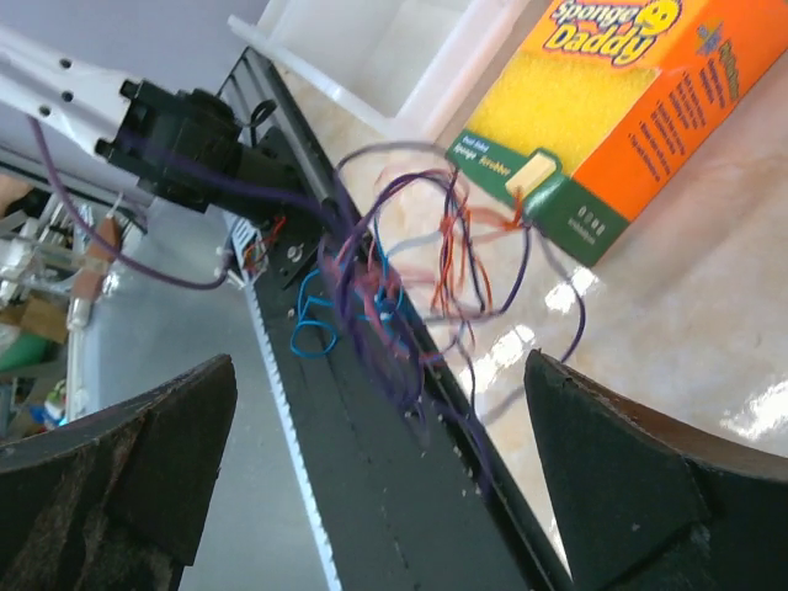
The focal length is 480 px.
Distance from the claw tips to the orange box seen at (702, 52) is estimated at 0.172 m.
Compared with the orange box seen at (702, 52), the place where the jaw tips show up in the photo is lower.
